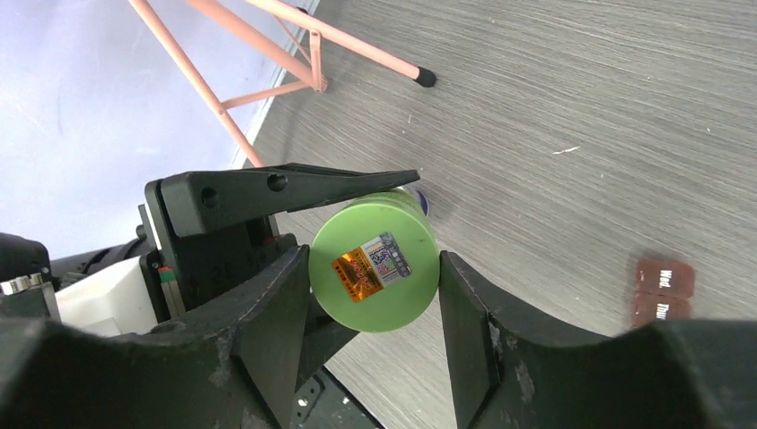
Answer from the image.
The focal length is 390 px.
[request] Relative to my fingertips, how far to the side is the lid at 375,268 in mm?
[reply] Right: 1 mm
